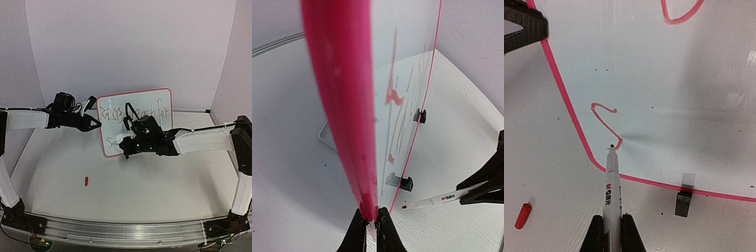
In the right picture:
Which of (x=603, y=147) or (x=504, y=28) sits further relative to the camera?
(x=504, y=28)

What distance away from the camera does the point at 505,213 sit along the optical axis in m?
0.241

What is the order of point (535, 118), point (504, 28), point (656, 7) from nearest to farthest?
point (656, 7)
point (535, 118)
point (504, 28)

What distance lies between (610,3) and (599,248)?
0.114m

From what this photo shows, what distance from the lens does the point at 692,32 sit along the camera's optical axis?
0.084 meters

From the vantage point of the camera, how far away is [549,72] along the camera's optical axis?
0.337 meters

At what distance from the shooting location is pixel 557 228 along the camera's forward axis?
0.700ft

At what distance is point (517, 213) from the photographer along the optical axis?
0.236 metres

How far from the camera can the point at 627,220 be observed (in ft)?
0.273

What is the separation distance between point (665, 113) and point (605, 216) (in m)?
0.074

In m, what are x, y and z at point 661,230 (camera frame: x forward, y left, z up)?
(0.185, -0.036, -0.113)

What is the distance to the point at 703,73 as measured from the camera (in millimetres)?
97

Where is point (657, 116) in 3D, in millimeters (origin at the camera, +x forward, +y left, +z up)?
(128, -19, 7)

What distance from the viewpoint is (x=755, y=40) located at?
0.074 metres

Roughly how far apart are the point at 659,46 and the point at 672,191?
15.9 cm

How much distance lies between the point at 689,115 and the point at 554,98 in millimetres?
251

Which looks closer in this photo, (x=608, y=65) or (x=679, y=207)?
(x=608, y=65)

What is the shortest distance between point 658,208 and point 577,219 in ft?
0.331

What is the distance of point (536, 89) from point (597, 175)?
0.215m

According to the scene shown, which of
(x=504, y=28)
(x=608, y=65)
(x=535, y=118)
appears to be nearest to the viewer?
(x=608, y=65)

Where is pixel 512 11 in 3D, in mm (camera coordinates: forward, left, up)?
(88, 72, 72)

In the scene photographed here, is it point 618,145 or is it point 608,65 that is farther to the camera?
point 618,145

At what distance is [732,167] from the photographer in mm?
135
